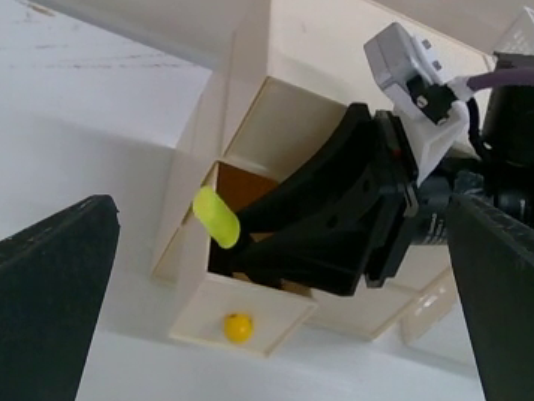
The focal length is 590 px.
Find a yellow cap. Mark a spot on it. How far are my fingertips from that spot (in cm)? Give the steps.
Where the fingertips would meet: at (277, 206), depth ~ 14.9 cm
Yellow cap: at (211, 210), depth ~ 34.9 cm
Ahead = object depth - fingertip depth = 34.9 - 14.9 = 20.0 cm
Right of the fingertips ~ -4.7 cm
Down from the fingertips ~ 2.4 cm
Distance = sqrt(ahead**2 + right**2 + down**2) = sqrt(20.0**2 + (-4.7)**2 + 2.4**2) = 20.7 cm
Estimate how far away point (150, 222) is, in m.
0.54
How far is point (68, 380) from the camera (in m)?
0.12
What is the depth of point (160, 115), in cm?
64.4
